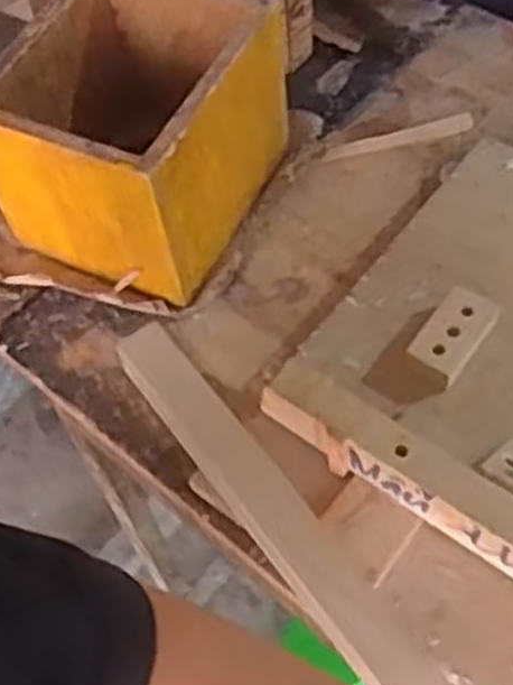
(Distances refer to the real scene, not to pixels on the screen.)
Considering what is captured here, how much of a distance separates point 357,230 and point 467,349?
190mm

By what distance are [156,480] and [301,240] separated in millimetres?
258

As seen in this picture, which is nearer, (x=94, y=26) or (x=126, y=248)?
(x=126, y=248)

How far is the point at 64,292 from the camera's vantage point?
0.795 meters

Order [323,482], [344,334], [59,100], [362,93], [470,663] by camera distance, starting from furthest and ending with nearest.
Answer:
[362,93] → [59,100] → [344,334] → [323,482] → [470,663]

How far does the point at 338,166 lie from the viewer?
856 mm

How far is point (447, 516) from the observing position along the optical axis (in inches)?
22.90

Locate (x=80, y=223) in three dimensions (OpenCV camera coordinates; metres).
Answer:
(-0.147, -0.099, 0.739)

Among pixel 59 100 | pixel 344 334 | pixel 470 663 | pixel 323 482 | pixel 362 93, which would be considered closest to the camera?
pixel 470 663

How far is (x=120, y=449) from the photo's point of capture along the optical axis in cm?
71.5

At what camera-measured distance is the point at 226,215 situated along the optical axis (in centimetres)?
77.7

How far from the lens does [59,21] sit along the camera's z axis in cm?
75.0

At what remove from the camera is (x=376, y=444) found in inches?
23.55

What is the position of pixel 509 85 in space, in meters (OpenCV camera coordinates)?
(0.260, -0.264, 0.910)

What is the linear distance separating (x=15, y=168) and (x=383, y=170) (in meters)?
0.350

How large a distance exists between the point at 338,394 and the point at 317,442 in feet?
0.168

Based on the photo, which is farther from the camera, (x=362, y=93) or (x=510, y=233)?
(x=362, y=93)

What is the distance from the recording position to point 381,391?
26.72 inches

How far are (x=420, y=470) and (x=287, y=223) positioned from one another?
12.27 inches

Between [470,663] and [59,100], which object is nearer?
[470,663]

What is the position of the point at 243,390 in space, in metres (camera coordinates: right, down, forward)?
(-0.011, 0.040, 0.737)

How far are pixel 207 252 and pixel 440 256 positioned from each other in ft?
0.651

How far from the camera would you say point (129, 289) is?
0.769 meters
